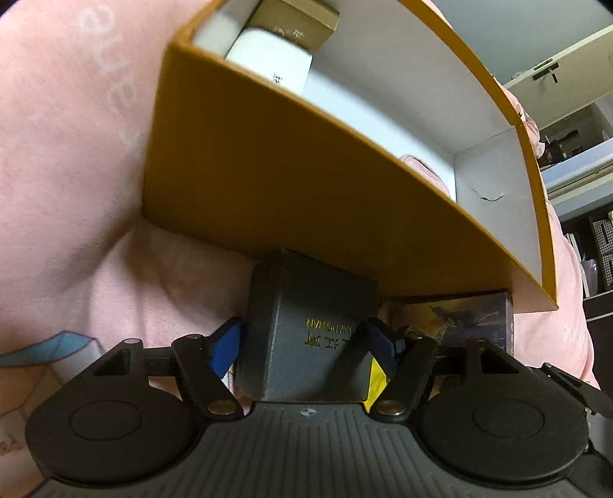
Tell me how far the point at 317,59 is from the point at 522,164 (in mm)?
244

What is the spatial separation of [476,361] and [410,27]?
259mm

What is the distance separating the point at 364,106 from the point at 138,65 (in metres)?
0.222

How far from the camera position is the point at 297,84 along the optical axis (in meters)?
0.172

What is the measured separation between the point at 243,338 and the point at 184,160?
9.2 centimetres

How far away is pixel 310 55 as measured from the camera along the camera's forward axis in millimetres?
184

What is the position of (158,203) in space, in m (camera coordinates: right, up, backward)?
(-0.064, 0.022, -0.109)

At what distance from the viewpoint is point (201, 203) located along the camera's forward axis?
103mm

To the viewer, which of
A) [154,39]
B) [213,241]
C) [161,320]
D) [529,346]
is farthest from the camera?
[529,346]

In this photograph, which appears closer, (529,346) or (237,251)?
(237,251)

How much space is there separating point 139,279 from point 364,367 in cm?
12.4

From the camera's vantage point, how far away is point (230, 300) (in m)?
0.145

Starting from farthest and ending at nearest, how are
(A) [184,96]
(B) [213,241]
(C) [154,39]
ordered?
(B) [213,241]
(C) [154,39]
(A) [184,96]

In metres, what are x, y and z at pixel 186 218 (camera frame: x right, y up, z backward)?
(-0.054, 0.017, -0.118)

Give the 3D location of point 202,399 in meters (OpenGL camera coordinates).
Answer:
(-0.027, -0.037, -0.064)

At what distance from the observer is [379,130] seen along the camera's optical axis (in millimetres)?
255

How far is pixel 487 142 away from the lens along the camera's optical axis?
11.17 inches

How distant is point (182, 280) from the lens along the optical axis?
13.4cm

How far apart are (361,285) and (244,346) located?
7.0cm

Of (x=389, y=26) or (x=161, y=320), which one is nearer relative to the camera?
(x=161, y=320)

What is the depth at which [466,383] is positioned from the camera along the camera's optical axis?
6.3 cm

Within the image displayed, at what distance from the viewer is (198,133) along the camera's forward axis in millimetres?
65

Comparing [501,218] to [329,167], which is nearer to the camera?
[329,167]
